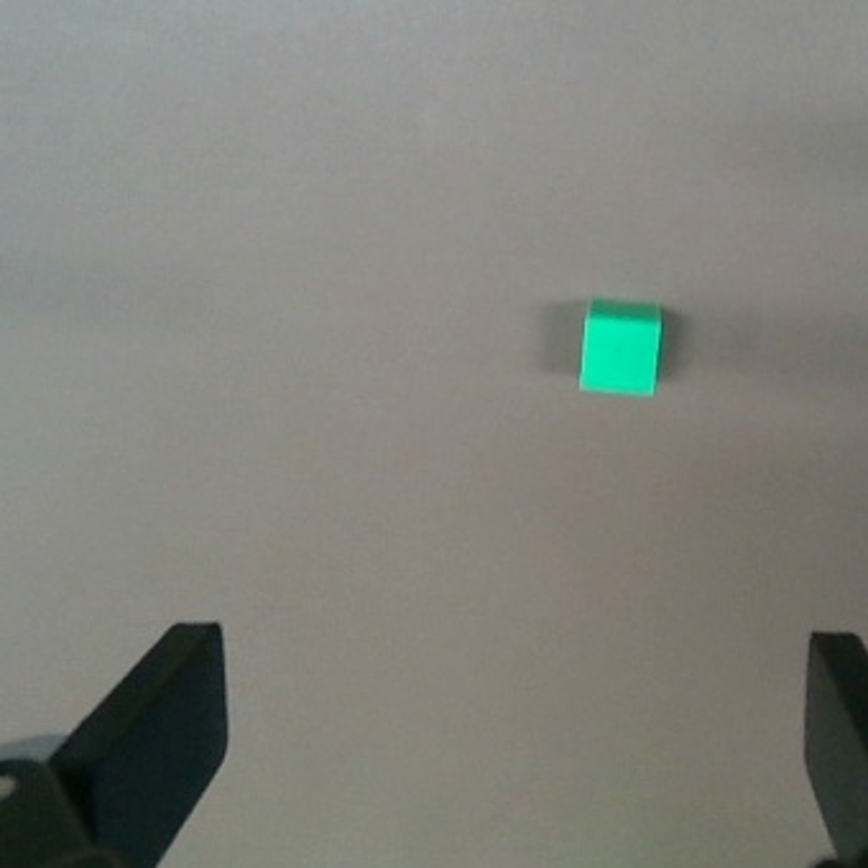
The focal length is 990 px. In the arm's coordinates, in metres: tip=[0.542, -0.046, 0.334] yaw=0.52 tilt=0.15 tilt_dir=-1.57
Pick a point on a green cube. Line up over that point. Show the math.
Green cube: pixel (619, 333)
Spot straight below the gripper: (609, 301)
Error right in the image ~ 0.006 m
Error up in the image ~ -0.012 m
Image right, in the arm's axes = (cos(yaw), sin(yaw)) = (cos(0.52), sin(0.52)) = (0.868, 0.497)
Image up, in the arm's axes = (-sin(yaw), cos(yaw)) = (-0.497, 0.868)
Move = error right * image right + error up * image up = 0.006 * (0.868, 0.497) + (-0.012) * (-0.497, 0.868) = (0.011, -0.007) m
Goal = tip + move = (0.542, -0.046) + (0.011, -0.007) = (0.553, -0.053) m
Length of the move = sqrt(0.011**2 + (-0.007)**2) = 0.013 m
Already lined up (within 0.02 m)? 0.013 < 0.02, so yes
